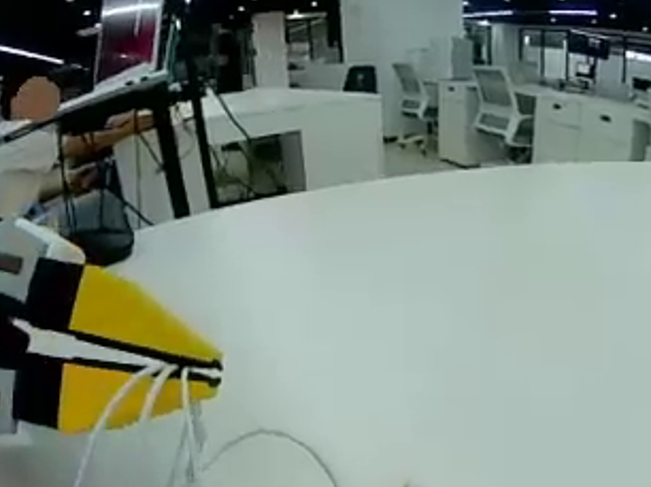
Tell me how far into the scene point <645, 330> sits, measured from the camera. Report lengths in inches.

Maybe 9.9 inches.

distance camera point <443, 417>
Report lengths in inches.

Looks like 8.0 inches.

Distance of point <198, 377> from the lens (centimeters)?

Point <198, 377> sits about 15.6 centimeters away.

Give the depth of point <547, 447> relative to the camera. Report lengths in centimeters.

Roughly 17.6 centimeters from the viewpoint.

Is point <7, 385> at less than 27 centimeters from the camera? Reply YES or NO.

YES

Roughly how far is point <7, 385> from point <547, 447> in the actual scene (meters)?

Around 0.237 meters.

